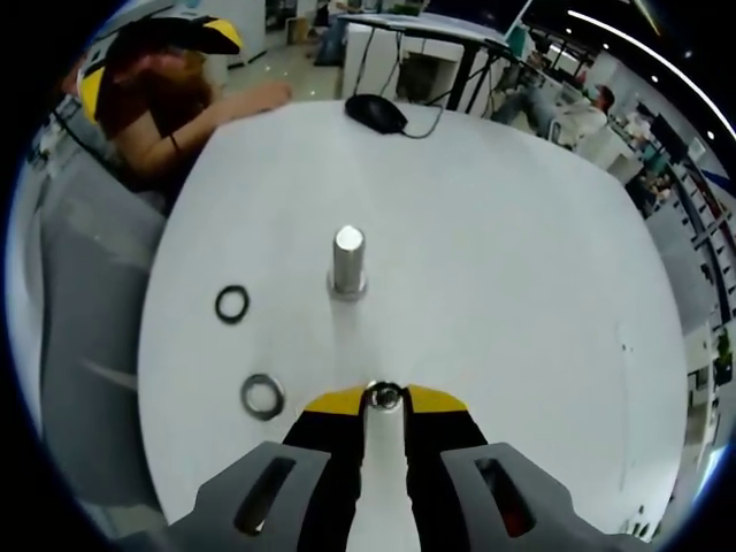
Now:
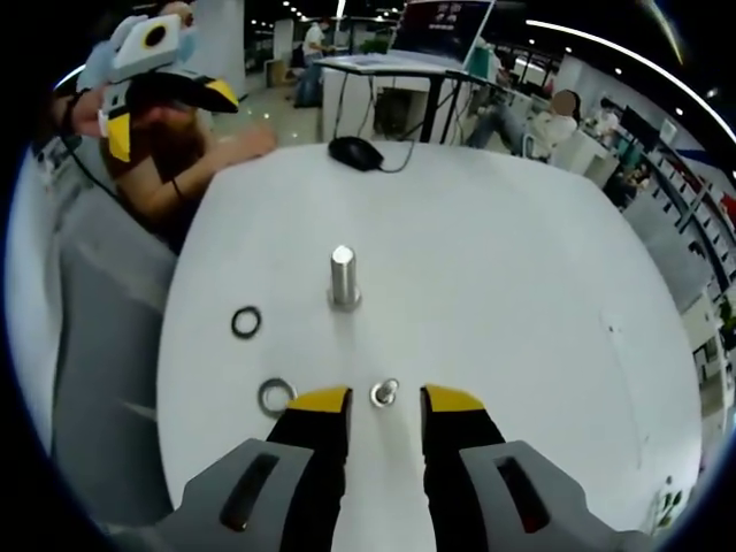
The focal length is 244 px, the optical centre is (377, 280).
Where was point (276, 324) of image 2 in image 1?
[266, 309]
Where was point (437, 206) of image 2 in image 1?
[463, 183]
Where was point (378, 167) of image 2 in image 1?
[401, 131]
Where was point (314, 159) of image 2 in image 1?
[328, 116]
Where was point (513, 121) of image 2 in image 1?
[542, 104]
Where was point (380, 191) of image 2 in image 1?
[399, 159]
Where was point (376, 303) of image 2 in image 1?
[384, 292]
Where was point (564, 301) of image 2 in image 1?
[583, 312]
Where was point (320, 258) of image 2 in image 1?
[323, 231]
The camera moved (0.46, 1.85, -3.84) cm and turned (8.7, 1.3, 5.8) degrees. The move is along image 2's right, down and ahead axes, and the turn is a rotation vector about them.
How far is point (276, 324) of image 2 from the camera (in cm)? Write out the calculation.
Match in image 1: (266, 309)
Lens distortion: too large to triangulate
Depth by eye ≈ 21.5 cm
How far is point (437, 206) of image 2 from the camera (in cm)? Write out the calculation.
Match in image 1: (463, 183)
Lens distortion: too large to triangulate
Depth by eye ≈ 33.8 cm
